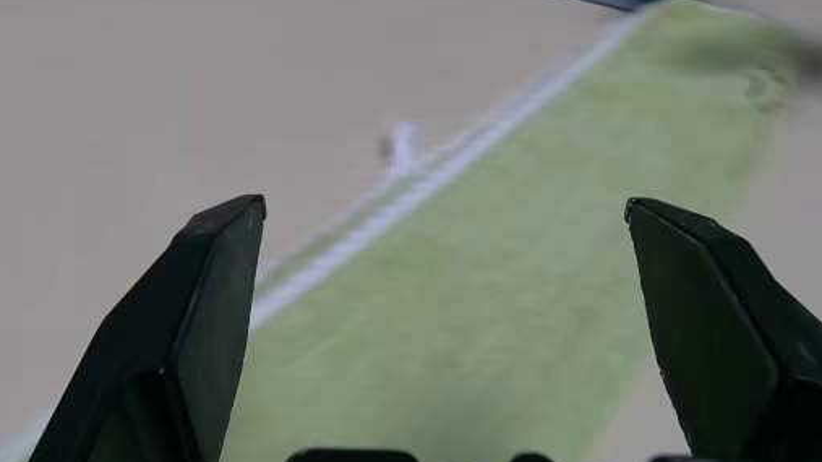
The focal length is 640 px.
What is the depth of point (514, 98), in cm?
37.8
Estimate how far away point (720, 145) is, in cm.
36.7
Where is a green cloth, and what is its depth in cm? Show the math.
Pixel: (514, 292)
Edges: (402, 176), (592, 446)
Size in the image = sqrt((592 - 402)^2 + (446 - 176)^2) = 330 px
Physical size ≈ 13.8 cm
Distance from the camera = focal length * physical size / size in the image = 640 * 13.8 / 330 = 26.8 cm
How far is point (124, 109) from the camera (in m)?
0.325
